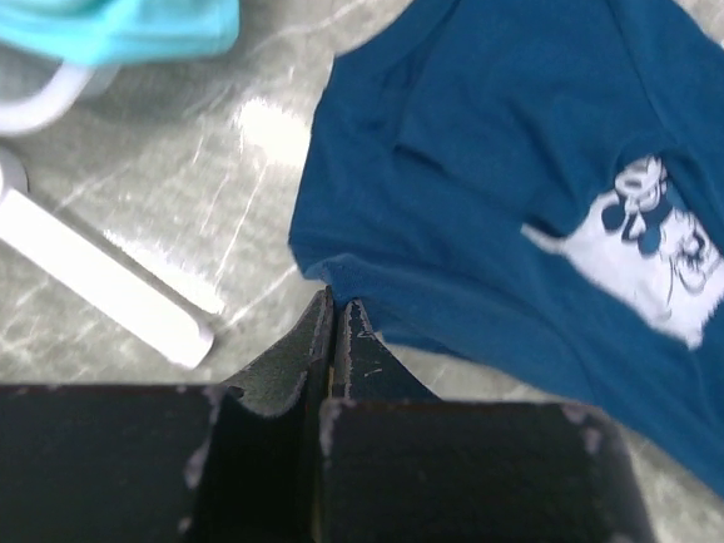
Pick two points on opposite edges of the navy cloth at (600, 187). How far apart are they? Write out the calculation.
Real size ≈ 30.0 cm
Edges: (509, 373), (686, 16)
Size in pixels = √((686 - 509)² + (373 - 16)²) = 398 px
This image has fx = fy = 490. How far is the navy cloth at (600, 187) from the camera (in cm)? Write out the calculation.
Distance = focal length · real size / size in pixels = 490 · 30.0 / 398 = 36.9 cm
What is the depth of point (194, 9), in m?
0.249
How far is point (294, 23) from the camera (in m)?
0.343
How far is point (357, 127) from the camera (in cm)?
34.7
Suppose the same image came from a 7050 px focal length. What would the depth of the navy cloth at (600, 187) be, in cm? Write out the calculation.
Distance = focal length · real size / size in pixels = 7050 · 30.0 / 398 = 531.4 cm
